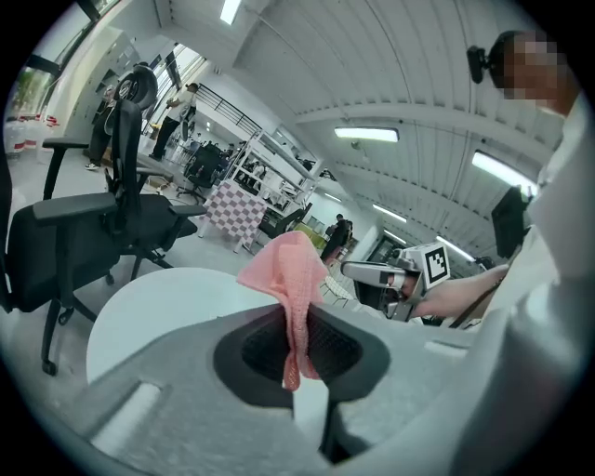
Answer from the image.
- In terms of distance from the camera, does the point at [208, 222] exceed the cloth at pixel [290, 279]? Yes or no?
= Yes.
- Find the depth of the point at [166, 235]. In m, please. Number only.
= 0.63
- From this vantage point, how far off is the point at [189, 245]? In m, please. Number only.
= 1.30
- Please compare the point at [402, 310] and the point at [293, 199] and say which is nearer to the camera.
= point at [402, 310]
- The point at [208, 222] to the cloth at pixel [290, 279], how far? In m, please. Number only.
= 1.80
